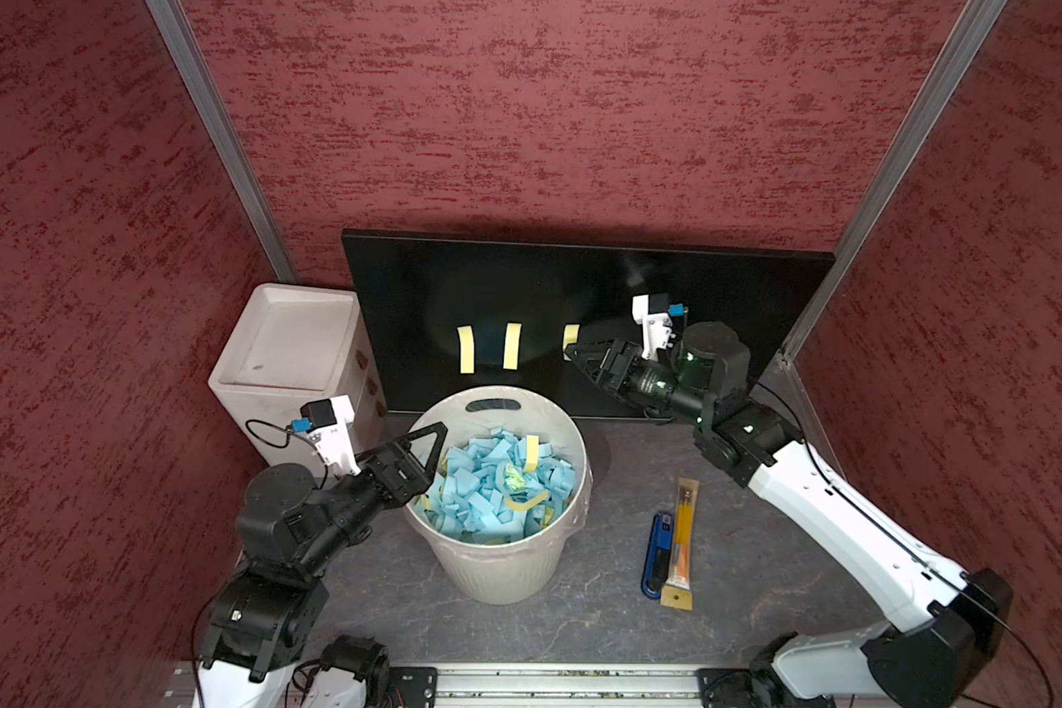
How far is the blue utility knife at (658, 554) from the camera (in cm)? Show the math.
Edges: (651, 597), (665, 511)
True size ≈ 15.0 cm
Apparent size = √((665 - 651)² + (597 - 511)²) = 87 px
Focal length ≈ 490 px
Distance from the camera = focal length · true size / apparent size = 490 · 15.0 / 87 = 84.5 cm
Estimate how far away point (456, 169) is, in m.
0.917
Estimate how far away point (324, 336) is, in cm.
90.7
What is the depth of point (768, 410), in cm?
54.1
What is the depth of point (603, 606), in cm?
84.1
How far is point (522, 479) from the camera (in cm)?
74.9
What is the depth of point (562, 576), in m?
0.874
